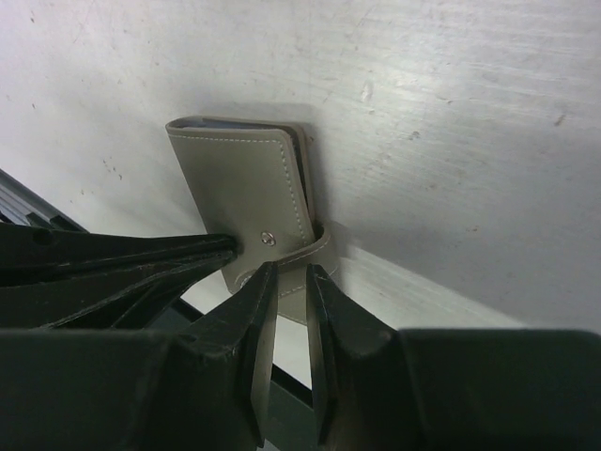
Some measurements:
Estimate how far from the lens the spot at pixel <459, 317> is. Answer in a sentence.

That's 0.144 metres.

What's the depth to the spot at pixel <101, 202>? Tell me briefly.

Somewhere near 0.325 metres.

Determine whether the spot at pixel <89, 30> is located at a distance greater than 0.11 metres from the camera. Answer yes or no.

Yes.

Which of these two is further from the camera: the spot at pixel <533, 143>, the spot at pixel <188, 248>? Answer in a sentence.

It would be the spot at pixel <188, 248>.

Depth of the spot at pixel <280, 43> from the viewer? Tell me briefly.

Estimated at 0.129 metres.

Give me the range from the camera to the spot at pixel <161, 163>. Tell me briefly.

0.224 metres.

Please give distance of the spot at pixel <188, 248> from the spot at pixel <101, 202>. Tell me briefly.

Around 0.197 metres.

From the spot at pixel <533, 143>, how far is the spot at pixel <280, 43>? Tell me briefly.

Roughly 0.087 metres.

